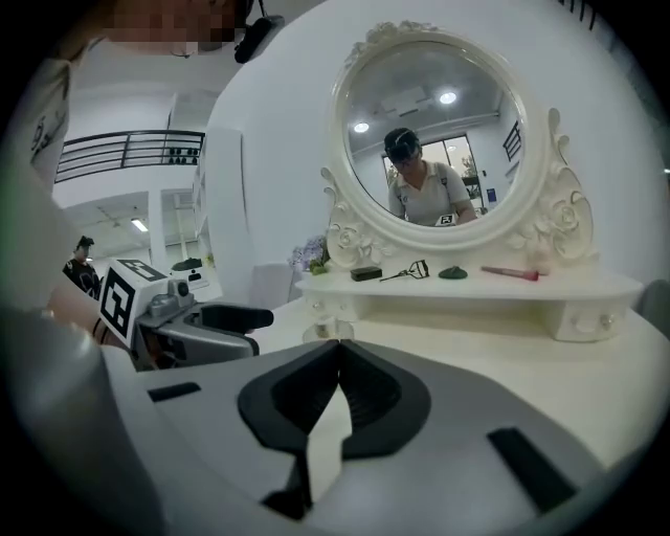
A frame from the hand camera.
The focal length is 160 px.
What is the depth value of point (x=231, y=214) in cm? Answer in a sentence.
From the viewpoint of this photo, point (x=231, y=214) is 85.5 centimeters away.

Check whether point (x=479, y=324) lies at a greater depth than the point at (x=319, y=332).
Yes.

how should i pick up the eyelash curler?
grip it gently by its thin handles and avoid squeezing or bending the curved head.

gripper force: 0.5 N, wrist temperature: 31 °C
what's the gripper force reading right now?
0.5 N

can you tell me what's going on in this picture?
a gripper is held in front of a white vanity table with an ornate mirror, a few small beauty items and some flowers, and a person wearing headgear shows in the reflection.

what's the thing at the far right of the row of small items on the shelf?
it's a slim pinkish-red item that looks like a makeup brush or tube.

